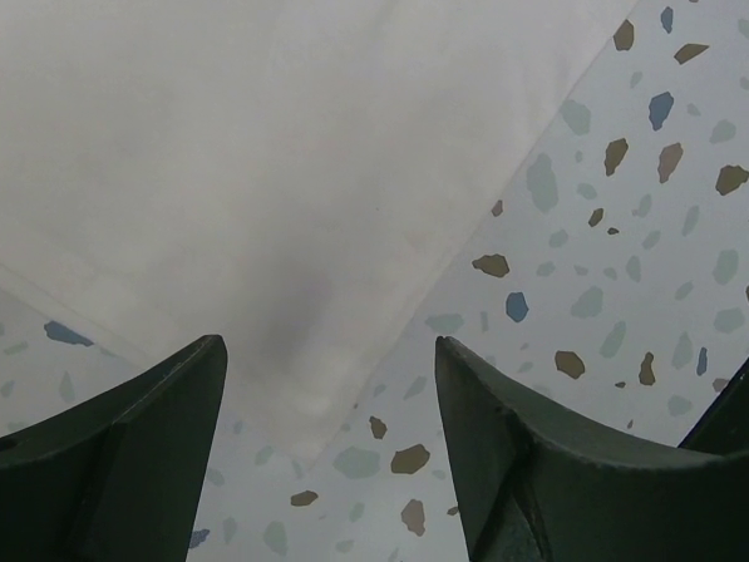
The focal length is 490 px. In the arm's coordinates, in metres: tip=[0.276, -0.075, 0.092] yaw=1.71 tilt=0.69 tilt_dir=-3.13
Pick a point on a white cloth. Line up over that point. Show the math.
White cloth: at (251, 151)
Where the gripper would land: (317, 288)
Error right in the picture ≈ -0.028 m
Error up in the picture ≈ 0.064 m
Picture right, in the arm's axes = (cos(yaw), sin(yaw)) = (cos(1.71), sin(1.71)) = (-0.139, 0.990)
Picture up, in the arm's axes = (-sin(yaw), cos(yaw)) = (-0.990, -0.139)
Move = error right × picture right + error up × picture up = -0.028 × (-0.139, 0.990) + 0.064 × (-0.990, -0.139) = (-0.059, -0.037) m
Goal = tip + move = (0.276, -0.075) + (-0.059, -0.037) = (0.217, -0.112) m
Length of the move = √((-0.059)² + (-0.037)²) = 0.070 m
Lined up already (within 0.02 m)? 0.070 ≥ 0.02, so no
